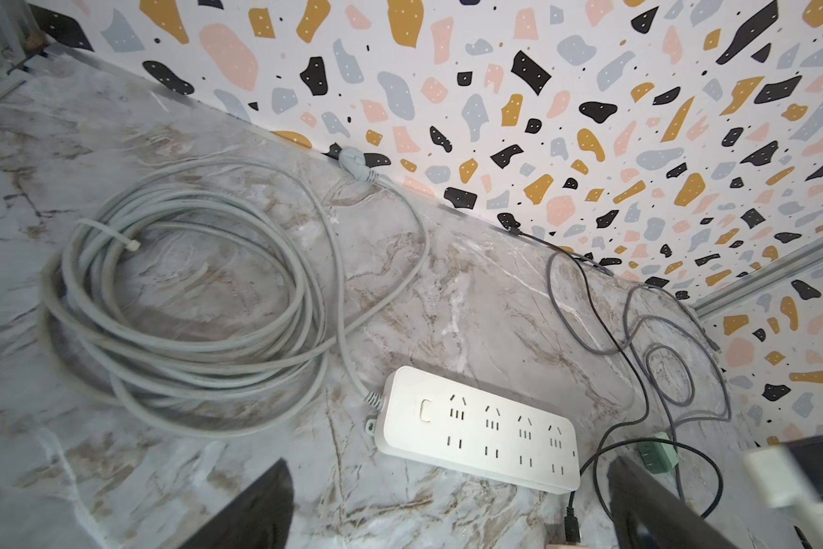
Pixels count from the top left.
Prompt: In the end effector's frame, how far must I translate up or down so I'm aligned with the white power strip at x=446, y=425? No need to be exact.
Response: Down 6 inches.

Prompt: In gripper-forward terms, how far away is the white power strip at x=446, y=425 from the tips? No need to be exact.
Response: About 6 inches.

